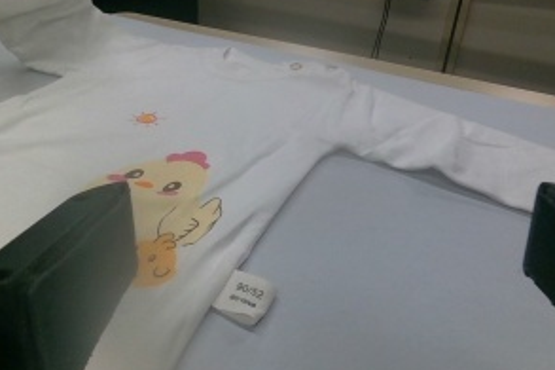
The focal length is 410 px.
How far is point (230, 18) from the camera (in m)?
1.678
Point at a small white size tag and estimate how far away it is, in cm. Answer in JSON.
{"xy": [245, 300], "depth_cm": 18.1}
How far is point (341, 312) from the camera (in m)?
0.183
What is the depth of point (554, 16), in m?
1.252
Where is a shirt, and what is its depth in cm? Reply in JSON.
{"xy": [203, 120], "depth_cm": 32.8}
